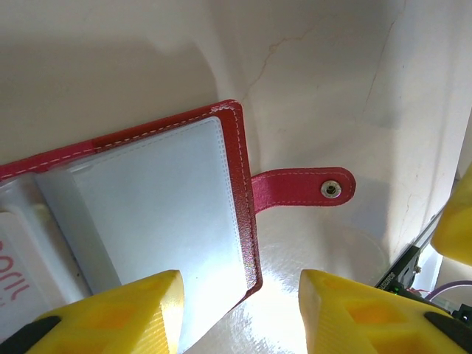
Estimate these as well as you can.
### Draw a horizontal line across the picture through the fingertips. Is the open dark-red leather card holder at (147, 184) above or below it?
Above.

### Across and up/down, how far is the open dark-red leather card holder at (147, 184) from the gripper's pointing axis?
3.0 centimeters to the left, 3.0 centimeters up.

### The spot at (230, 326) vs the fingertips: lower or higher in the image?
Lower.

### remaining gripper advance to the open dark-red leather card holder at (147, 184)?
About 1.3 centimeters.

